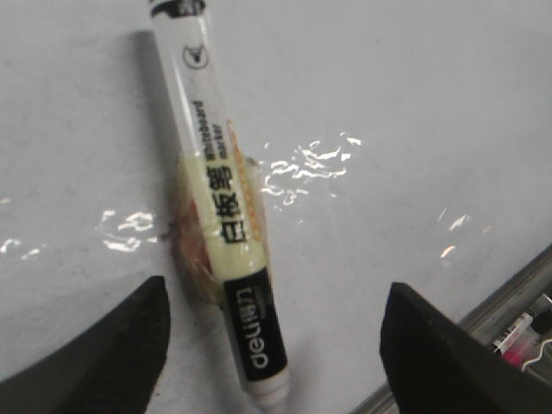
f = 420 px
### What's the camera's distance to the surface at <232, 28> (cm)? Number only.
15.1

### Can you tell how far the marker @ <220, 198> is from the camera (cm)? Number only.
11.5

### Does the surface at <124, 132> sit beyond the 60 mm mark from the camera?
yep

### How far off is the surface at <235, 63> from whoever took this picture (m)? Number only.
0.150

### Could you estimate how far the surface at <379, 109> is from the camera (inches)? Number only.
7.9

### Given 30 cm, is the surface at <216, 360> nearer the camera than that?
yep

